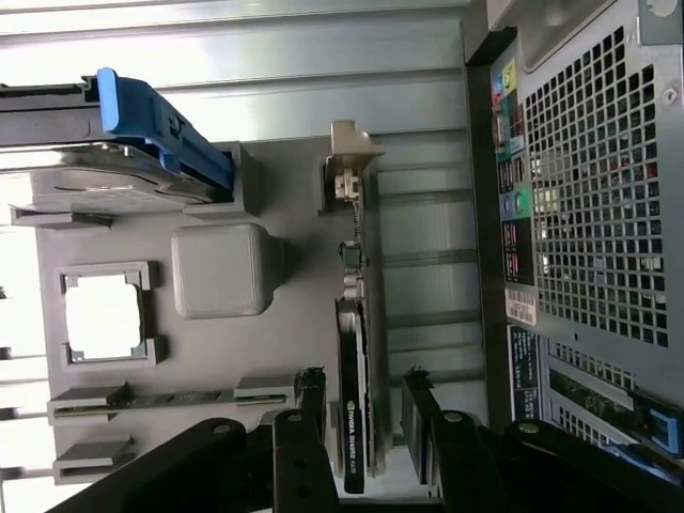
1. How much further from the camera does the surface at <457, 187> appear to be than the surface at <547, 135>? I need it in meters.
about 0.074 metres
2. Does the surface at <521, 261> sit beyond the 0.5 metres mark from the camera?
no
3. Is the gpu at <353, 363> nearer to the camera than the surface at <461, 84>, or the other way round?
the gpu at <353, 363>
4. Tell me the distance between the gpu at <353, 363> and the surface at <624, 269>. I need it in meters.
about 0.116 metres
